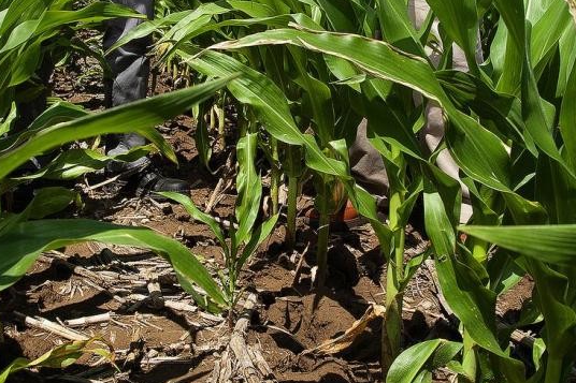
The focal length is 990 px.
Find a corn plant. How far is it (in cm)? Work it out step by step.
Position in the image: (242, 218)
Edge pixels: (229, 308), (250, 132)
Apparent size = sqrt((250 - 229)^2 + (308 - 132)^2) = 177 px
Actual size: about 35.7 cm
Distance = focal length * actual size / apparent size = 990 * 35.7 / 177 = 199.7 cm
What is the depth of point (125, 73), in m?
3.21
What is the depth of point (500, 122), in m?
1.52
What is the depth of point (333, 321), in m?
2.13
